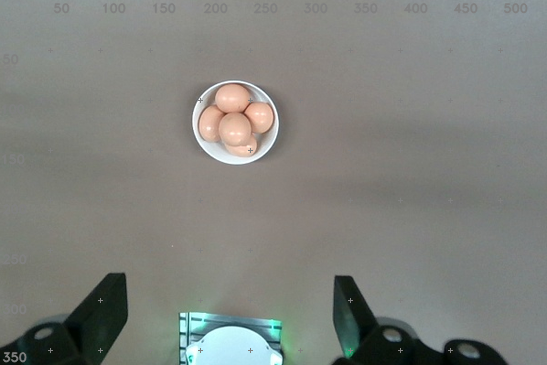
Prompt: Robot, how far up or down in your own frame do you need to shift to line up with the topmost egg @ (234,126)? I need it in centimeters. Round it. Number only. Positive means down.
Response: -6

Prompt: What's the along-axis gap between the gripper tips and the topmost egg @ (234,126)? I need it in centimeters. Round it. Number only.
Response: 30

